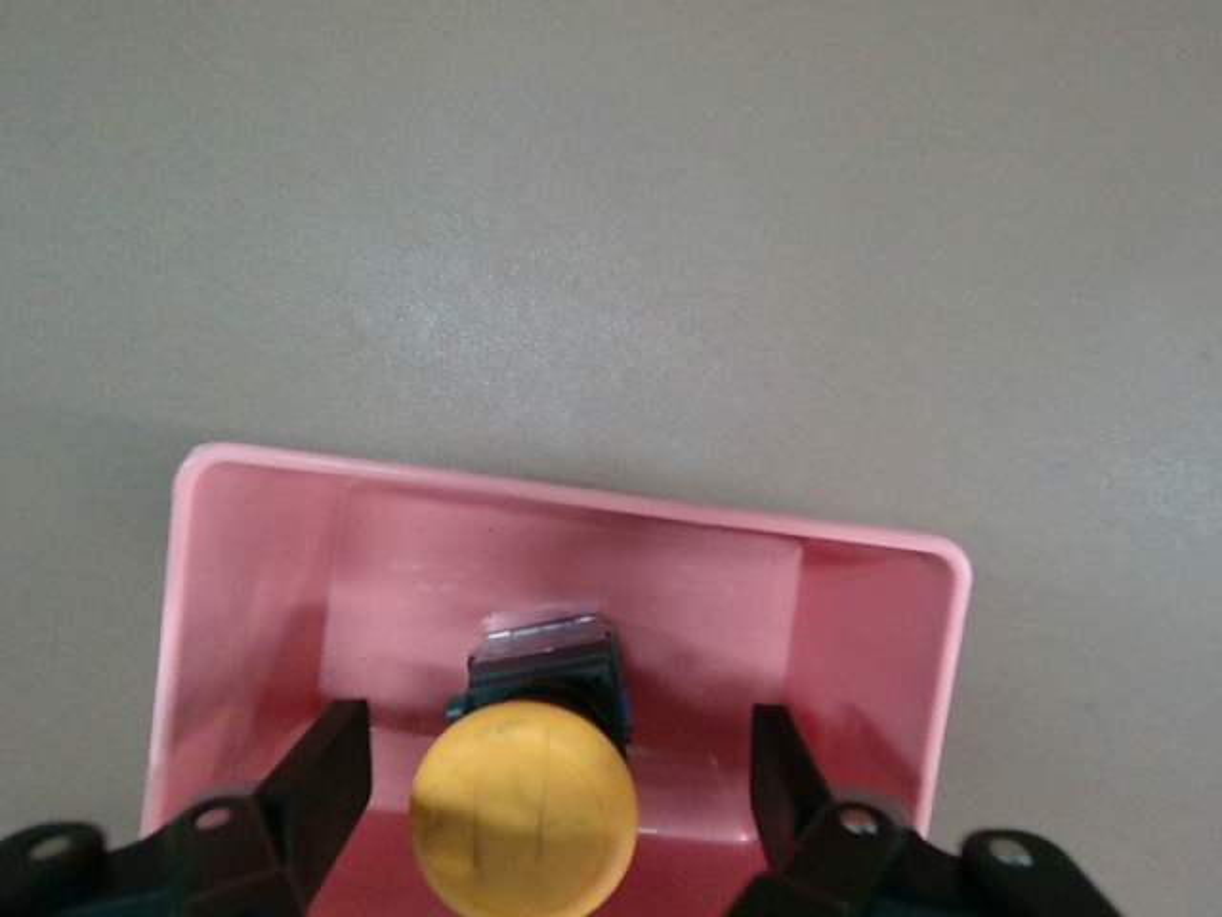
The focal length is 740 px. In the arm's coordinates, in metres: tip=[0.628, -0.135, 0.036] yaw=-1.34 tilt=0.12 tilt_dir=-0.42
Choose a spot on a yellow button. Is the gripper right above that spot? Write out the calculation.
Yellow button: at (524, 797)
Going straight down, the gripper lands at: (567, 730)
Error right in the image ≈ -0.008 m
Error up in the image ≈ 0.005 m, after correcting for the viewing angle (in raw pixels, the point is below the landing spot)
Image right, in the arm's axes = (cos(yaw), sin(yaw)) = (cos(-1.34), sin(-1.34)) = (0.229, -0.973)
Image up, in the arm's axes = (-sin(yaw), cos(yaw)) = (0.973, 0.229)
Move = error right × image right + error up × image up = -0.008 × (0.229, -0.973) + 0.005 × (0.973, 0.229) = (0.003, 0.009) m
Goal = tip + move = (0.628, -0.135) + (0.003, 0.009) = (0.631, -0.126) m
Distance to move = √(0.003² + 0.009²) = 0.009 m
Lined up (within 0.02 m)? 0.009 < 0.02, so yes
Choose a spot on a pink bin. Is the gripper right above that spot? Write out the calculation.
Pink bin: at (329, 577)
Going straight down, the gripper lands at: (567, 730)
Error right in the image ≈ -0.063 m
Error up in the image ≈ 0.029 m
Image right, in the arm's axes = (cos(yaw), sin(yaw)) = (cos(-1.34), sin(-1.34)) = (0.229, -0.973)
Image up, in the arm's axes = (-sin(yaw), cos(yaw)) = (0.973, 0.229)
Move = error right × image right + error up × image up = -0.063 × (0.229, -0.973) + 0.029 × (0.973, 0.229) = (0.014, 0.068) m
Goal = tip + move = (0.628, -0.135) + (0.014, 0.068) = (0.642, -0.067) m
Distance to move = √(0.014² + 0.068²) = 0.069 m
Lined up (within 0.02 m)? 0.069 ≥ 0.02, so no
